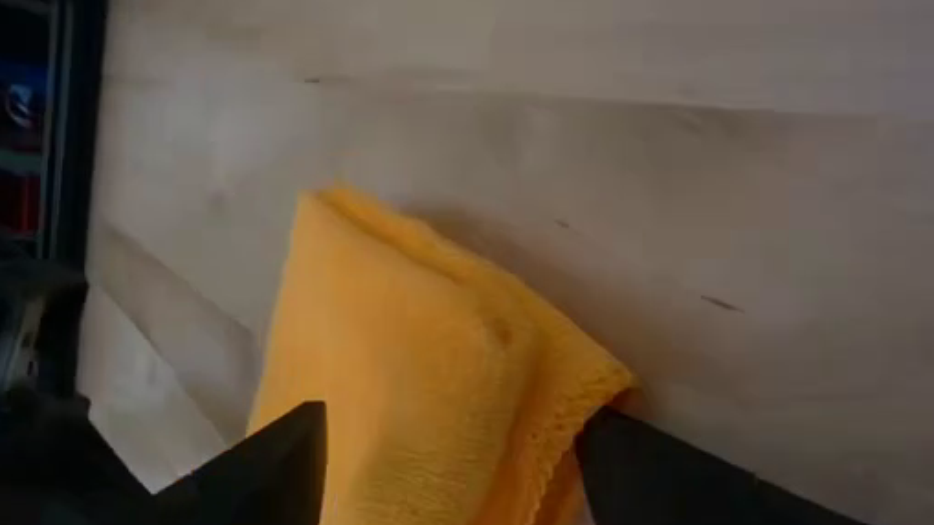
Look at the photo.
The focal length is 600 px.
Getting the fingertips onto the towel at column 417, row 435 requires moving 9 millimeters left, 5 millimeters down and 7 millimeters forward.
